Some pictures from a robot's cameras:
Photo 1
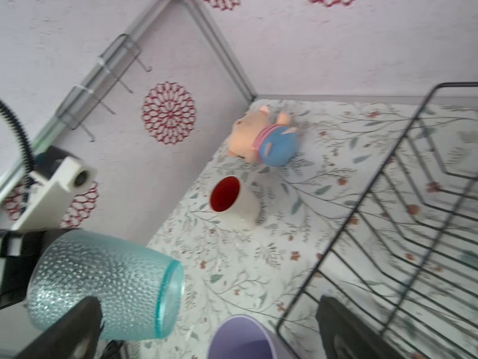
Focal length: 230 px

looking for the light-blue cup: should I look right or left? Left
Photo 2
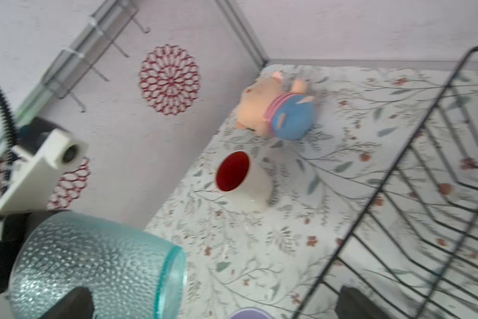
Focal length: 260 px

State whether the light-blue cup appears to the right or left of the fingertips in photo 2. Left
